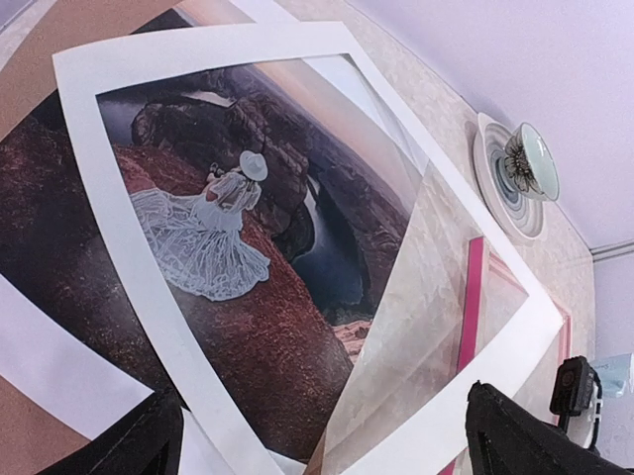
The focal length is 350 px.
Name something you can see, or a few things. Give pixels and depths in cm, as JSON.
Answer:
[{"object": "mat", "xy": [198, 54], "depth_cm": 24.7}]

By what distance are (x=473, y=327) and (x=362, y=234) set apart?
0.162 meters

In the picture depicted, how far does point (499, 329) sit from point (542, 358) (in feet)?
0.518

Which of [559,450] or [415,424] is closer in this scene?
[559,450]

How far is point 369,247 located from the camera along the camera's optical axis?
0.290 meters

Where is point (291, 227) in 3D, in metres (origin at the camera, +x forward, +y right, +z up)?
(0.255, -0.019, 0.008)

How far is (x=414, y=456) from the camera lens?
26.1cm

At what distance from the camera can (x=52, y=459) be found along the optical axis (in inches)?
5.16

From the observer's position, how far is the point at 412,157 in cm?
36.0

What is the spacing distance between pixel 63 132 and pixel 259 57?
0.579 ft

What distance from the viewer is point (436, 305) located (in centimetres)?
32.7

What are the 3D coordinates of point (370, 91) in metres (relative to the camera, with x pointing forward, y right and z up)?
(0.352, 0.057, 0.158)

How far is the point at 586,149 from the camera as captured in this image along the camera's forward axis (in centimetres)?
50.4

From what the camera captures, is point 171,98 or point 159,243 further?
point 171,98

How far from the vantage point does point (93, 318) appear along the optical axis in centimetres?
16.9

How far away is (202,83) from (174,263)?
0.464 feet

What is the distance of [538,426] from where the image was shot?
6.3cm

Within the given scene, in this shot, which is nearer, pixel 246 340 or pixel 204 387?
pixel 204 387
